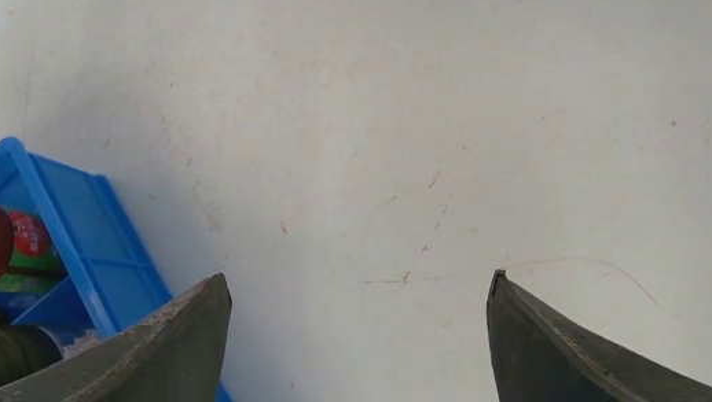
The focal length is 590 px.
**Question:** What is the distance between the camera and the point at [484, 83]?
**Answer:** 37.1 centimeters.

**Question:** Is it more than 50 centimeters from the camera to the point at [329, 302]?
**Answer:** No.

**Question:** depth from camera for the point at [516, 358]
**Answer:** 12.1 centimeters.

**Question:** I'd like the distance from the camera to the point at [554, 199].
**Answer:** 34.5 centimeters.

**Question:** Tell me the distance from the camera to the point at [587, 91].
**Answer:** 35.2 centimeters.

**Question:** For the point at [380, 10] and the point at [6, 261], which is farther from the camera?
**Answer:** The point at [380, 10].

